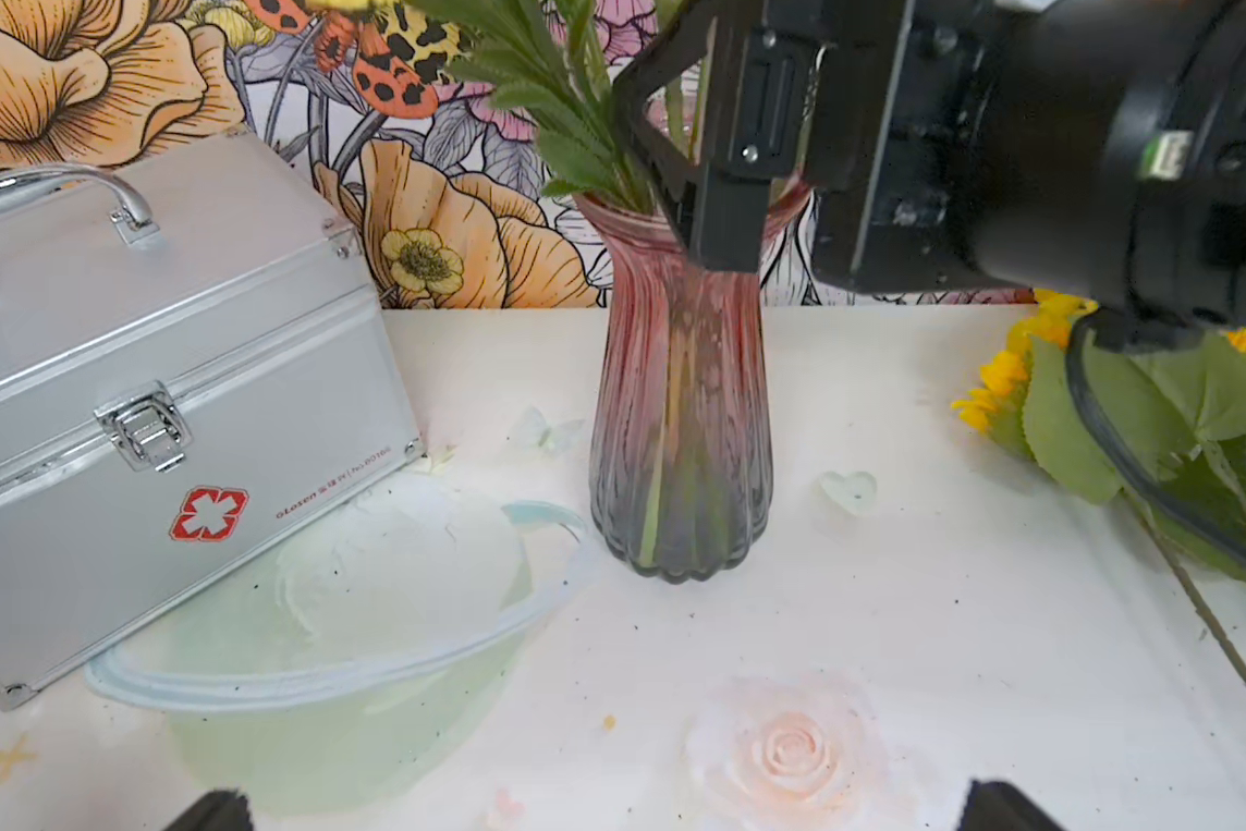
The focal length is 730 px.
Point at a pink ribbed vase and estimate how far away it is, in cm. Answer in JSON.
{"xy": [684, 423], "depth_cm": 33.2}
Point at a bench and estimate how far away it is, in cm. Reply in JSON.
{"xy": [949, 581], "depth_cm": 40.0}
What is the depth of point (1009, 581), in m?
0.398
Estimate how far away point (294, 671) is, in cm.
38.4
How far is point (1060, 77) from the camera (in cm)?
14.2
